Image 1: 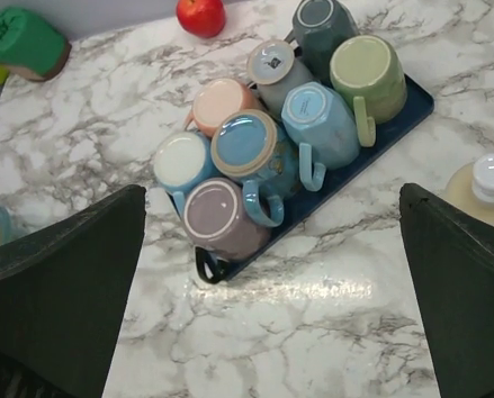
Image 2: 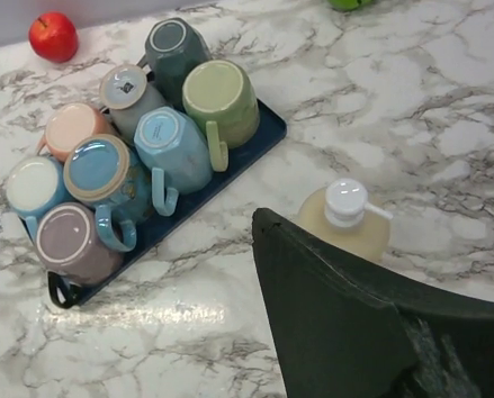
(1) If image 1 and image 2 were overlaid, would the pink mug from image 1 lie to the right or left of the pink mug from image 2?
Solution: right
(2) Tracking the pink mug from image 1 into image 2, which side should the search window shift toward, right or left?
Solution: left
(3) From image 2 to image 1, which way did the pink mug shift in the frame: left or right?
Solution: right
